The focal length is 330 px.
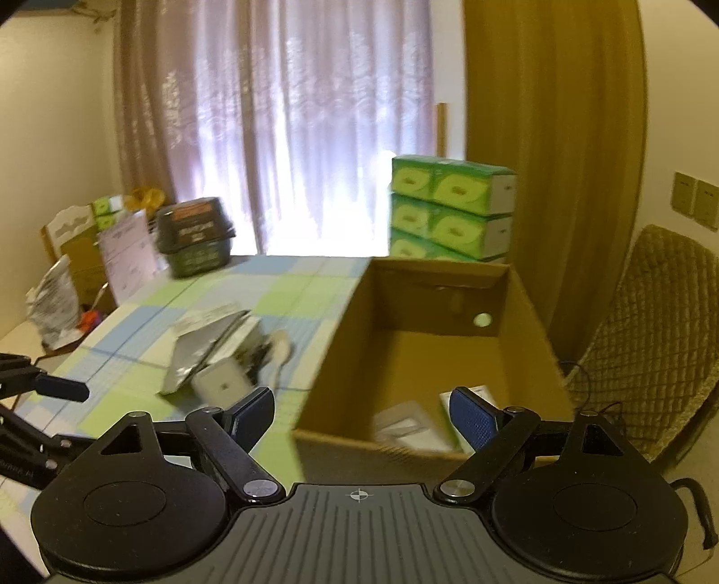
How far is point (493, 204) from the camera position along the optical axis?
523 mm

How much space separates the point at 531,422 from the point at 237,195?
172.9 cm

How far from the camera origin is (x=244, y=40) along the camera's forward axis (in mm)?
1151

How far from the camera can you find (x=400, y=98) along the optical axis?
1.271m

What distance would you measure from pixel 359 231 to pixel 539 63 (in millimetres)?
1213

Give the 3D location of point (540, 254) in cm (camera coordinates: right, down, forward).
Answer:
(45.3, -13.9, 74.2)

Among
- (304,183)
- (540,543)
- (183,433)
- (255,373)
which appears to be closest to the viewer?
(540,543)

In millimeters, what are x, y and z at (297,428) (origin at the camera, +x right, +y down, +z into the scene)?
(-43, 84, 230)

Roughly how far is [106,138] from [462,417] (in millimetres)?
2373

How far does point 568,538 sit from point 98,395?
0.592m

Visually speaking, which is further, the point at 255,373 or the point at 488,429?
the point at 255,373

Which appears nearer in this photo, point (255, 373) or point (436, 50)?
point (255, 373)

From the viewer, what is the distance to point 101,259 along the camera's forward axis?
104.0cm

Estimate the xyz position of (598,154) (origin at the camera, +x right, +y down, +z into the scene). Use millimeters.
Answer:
(575, -372, 586)

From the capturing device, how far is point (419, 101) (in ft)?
4.136

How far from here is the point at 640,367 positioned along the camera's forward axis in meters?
0.536

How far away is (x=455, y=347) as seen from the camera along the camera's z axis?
500 millimetres

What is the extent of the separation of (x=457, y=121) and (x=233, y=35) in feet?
4.043

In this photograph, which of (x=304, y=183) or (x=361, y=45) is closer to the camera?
(x=361, y=45)

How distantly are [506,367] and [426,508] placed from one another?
1.438ft

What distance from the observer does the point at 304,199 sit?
1.595m

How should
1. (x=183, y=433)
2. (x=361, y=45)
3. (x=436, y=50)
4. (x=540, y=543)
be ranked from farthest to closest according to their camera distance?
(x=361, y=45) → (x=436, y=50) → (x=183, y=433) → (x=540, y=543)

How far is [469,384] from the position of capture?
431 millimetres
